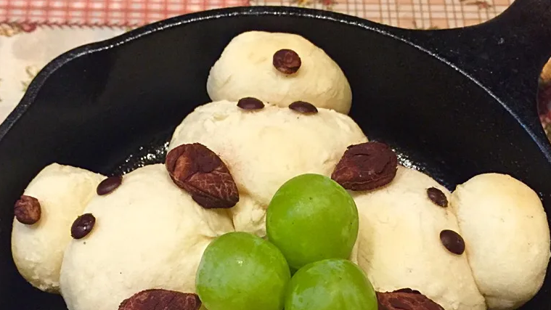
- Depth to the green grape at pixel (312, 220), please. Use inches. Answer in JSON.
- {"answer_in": 11.2}
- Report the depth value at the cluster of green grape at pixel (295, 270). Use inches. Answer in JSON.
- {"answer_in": 11.8}
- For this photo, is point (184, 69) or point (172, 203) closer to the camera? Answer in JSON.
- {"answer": "point (172, 203)"}
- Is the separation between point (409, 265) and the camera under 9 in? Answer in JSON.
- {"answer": false}
